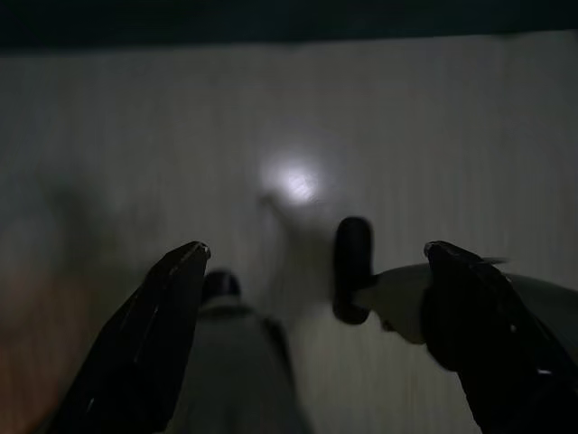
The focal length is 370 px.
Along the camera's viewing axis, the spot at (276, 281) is 0.620 meters out.
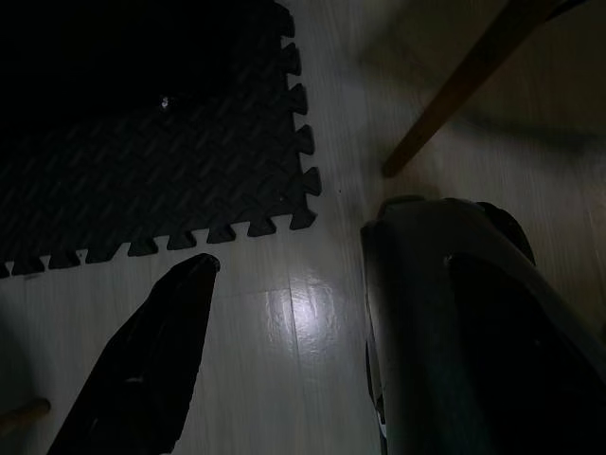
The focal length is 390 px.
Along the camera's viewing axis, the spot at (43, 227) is 0.507 meters out.
